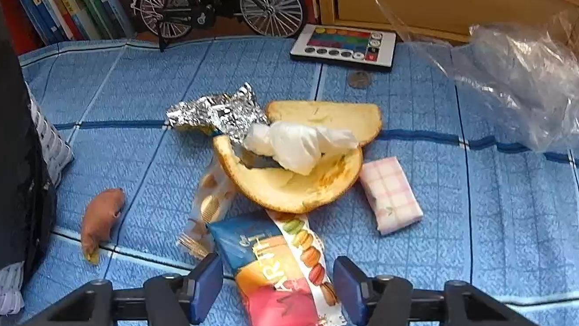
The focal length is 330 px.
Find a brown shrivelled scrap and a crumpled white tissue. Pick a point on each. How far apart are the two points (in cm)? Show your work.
Brown shrivelled scrap: pixel (102, 212), depth ≈ 19.9 cm
Crumpled white tissue: pixel (298, 146), depth ≈ 18.2 cm
Offset in the image plane ≈ 13.6 cm
Depth offset = 19.9 − 18.2 = 1.7 cm
Distance = √(offset in the image plane² + depth offset²) = √(13.6² + 1.7²) = 13.7 cm
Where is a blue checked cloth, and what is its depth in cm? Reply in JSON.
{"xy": [505, 236], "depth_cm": 16.2}
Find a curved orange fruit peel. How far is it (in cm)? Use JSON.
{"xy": [289, 188], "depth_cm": 18.5}
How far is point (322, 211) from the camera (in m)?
0.194
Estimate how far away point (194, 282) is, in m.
0.094
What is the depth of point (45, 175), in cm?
19.3
